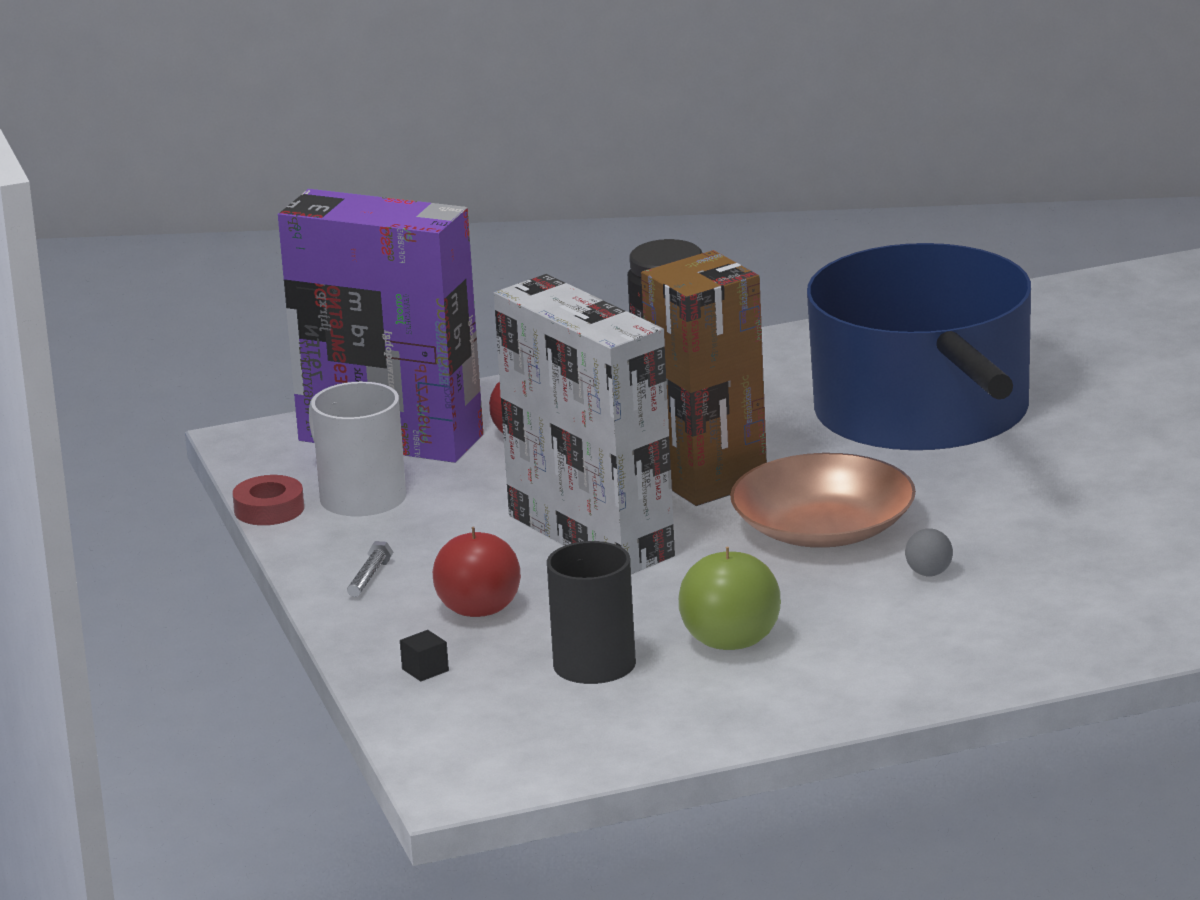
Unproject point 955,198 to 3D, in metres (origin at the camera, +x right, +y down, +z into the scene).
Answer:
(0.516, -0.365, 6.177)

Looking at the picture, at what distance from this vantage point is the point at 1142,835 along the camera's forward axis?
4.578 meters

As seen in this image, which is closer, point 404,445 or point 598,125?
point 404,445

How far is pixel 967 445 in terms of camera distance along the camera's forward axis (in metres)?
3.767

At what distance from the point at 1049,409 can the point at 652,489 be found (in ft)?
1.482

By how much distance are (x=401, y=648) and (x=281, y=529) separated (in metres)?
0.290

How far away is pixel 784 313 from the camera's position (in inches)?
230.95

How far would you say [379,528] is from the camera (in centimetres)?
368.0

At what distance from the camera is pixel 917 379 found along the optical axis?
373.2cm

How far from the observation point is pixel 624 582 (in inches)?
133.37

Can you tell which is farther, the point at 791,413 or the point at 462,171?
the point at 462,171

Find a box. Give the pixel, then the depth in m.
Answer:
(585, 419), 3.543 m

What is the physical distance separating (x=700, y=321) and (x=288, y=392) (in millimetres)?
2159

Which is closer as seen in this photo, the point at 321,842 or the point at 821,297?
the point at 821,297

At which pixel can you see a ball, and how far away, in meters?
(929, 552), 3.523 meters

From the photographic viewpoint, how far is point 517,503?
3.670m

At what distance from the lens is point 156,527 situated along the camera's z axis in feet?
17.620

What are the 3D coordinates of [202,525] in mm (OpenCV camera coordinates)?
(-501, 95, 5369)

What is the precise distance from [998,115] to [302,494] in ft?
8.521
